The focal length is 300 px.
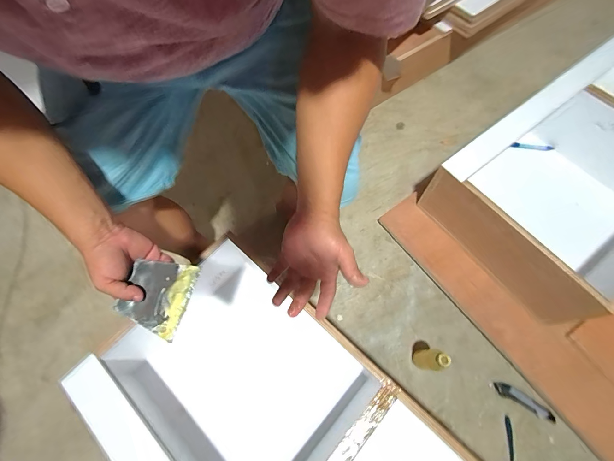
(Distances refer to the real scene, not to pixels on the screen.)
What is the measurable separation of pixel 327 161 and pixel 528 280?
2.320 feet

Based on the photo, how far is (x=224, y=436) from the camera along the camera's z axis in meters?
0.792

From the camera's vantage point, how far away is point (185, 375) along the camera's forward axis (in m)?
0.842

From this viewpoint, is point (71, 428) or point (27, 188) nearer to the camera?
point (27, 188)

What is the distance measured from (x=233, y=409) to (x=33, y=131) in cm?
78.9

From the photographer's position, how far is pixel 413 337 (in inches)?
34.39

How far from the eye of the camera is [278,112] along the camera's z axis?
1.600 ft

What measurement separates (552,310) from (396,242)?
430 millimetres

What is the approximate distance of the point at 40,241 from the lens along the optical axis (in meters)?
1.022

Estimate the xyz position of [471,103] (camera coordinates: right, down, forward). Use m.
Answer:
(0.684, -0.529, 1.240)

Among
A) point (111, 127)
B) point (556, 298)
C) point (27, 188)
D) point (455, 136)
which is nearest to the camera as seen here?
point (27, 188)

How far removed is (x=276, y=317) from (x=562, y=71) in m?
1.390

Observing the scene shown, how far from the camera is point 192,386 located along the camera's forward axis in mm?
834

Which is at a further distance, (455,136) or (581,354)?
(455,136)

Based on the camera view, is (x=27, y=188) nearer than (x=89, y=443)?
Yes

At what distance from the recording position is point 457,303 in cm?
88.6

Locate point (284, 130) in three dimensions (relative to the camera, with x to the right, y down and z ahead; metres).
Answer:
(-0.038, -0.170, 0.506)

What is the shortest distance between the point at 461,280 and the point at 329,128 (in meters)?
0.775

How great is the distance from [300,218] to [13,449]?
1056mm

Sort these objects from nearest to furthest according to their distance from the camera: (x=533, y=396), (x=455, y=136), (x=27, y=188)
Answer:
(x=27, y=188)
(x=533, y=396)
(x=455, y=136)

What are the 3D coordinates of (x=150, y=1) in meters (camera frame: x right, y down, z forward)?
(-0.108, -0.158, 0.206)

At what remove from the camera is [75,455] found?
82.0cm

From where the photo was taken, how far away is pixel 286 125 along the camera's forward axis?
494mm
